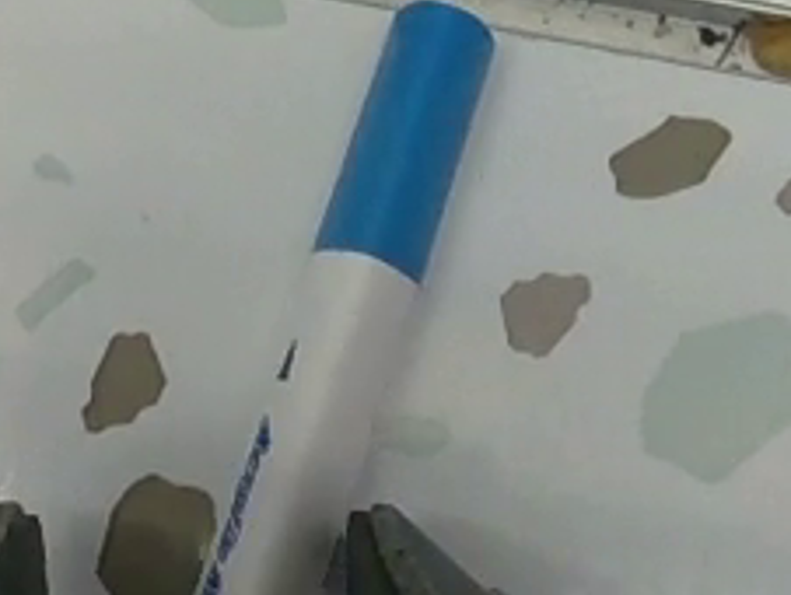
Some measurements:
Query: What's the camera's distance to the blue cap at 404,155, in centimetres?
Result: I'd estimate 15.2 centimetres.
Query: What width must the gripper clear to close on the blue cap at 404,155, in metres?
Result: Somewhere near 0.012 metres.
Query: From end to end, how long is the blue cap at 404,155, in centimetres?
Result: It's 2.9 centimetres long.
